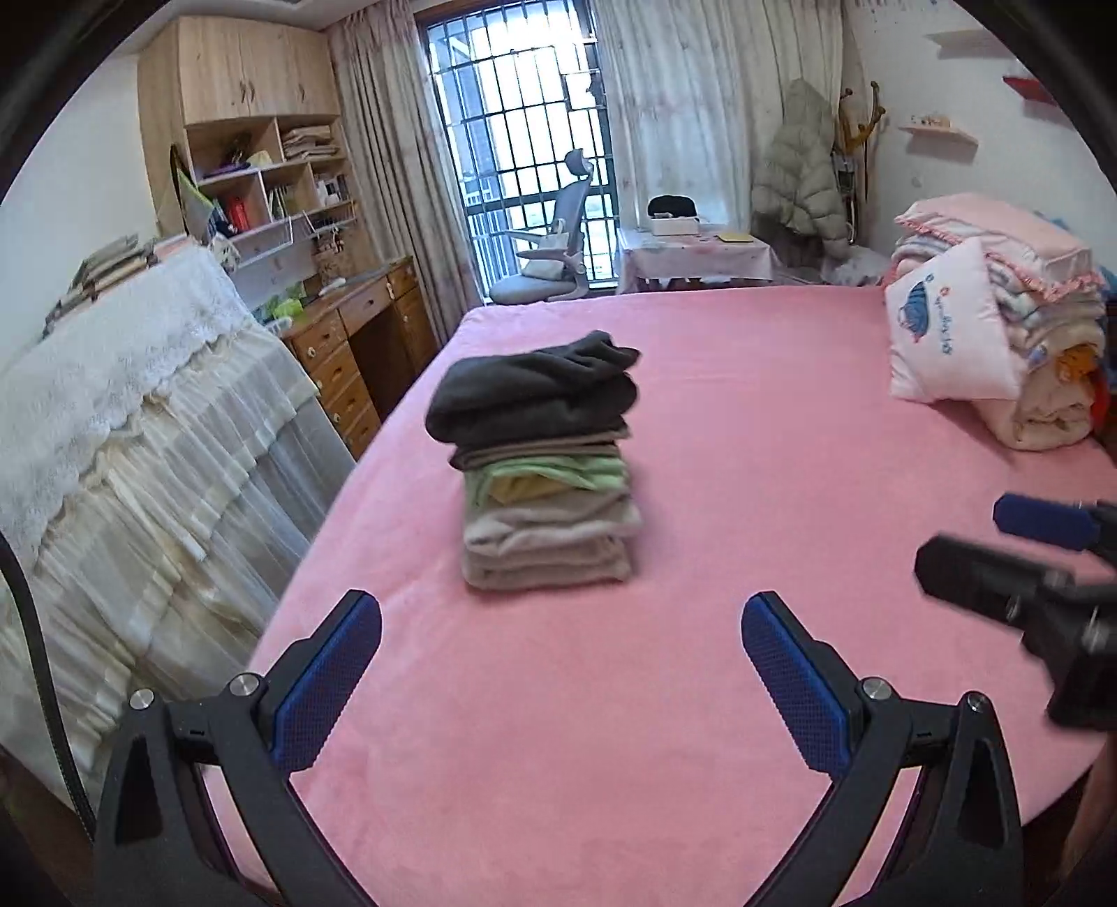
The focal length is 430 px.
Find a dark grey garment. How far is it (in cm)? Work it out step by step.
Pixel: (576, 388)
Opposite edges: (431, 402), (630, 378)
Size in the image = √((630 − 431)² + (402 − 378)²) = 200 px
Real size ≈ 21.1 cm
Distance from the camera = focal length × real size / size in the image = 430 × 21.1 / 200 = 45.4 cm
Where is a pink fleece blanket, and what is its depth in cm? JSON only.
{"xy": [587, 748], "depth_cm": 38.7}
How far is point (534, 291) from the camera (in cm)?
190.6
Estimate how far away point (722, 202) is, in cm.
187.3
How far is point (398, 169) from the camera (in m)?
1.84
